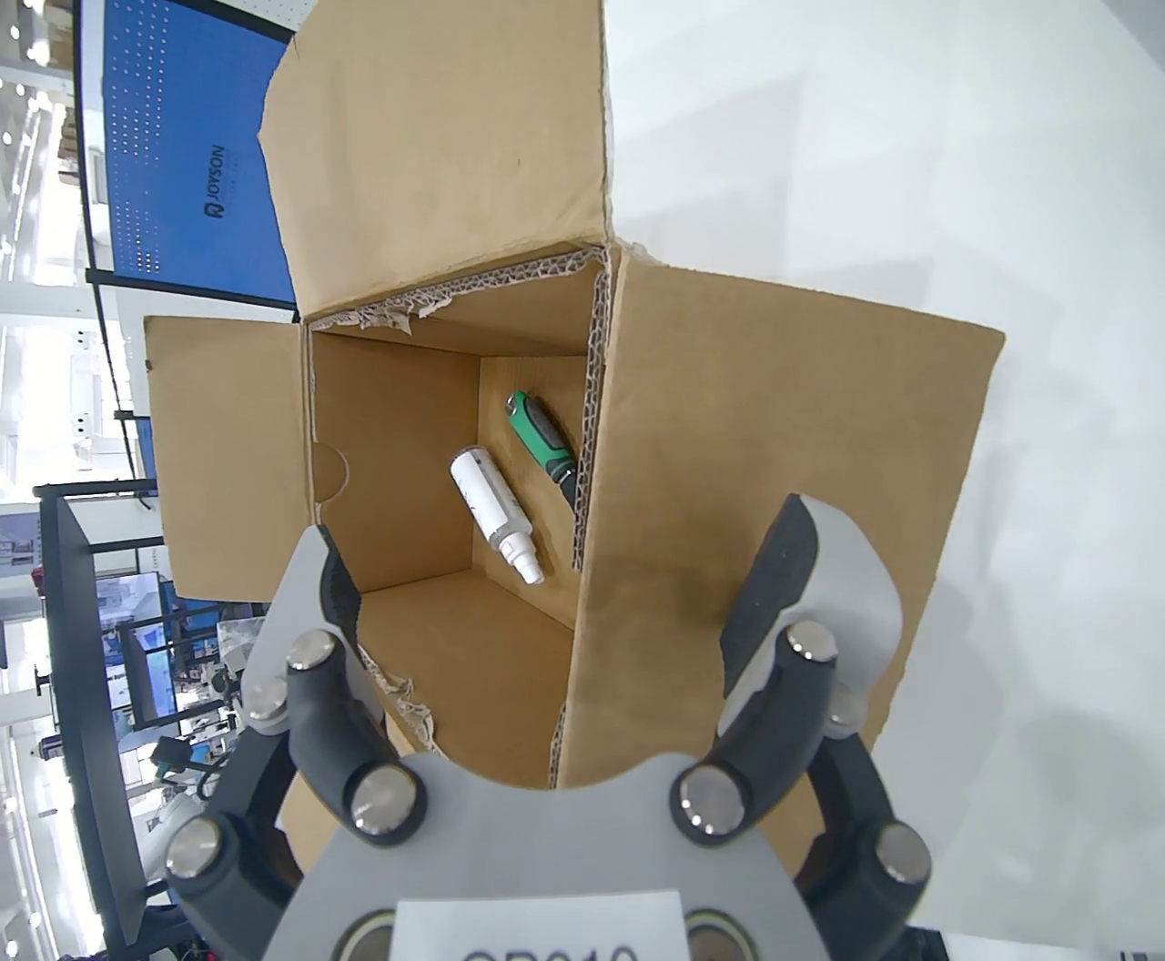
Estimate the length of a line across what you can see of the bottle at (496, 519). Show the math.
Real size ≈ 3.5 cm
Edges: (480, 529), (519, 506)
Size in pixels = √((519 − 480)² + (529 − 506)²) = 45 px
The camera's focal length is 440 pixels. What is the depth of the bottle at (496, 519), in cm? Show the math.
Distance from the camera = focal length × real size / size in pixels = 440 × 3.5 / 45 = 34.2 cm
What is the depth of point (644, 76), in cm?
26.5
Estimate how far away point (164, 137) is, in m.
1.690
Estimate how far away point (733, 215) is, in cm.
23.8
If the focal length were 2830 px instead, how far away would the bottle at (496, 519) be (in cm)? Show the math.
Distance from the camera = focal length × real size / size in pixels = 2830 × 3.5 / 45 = 220.1 cm
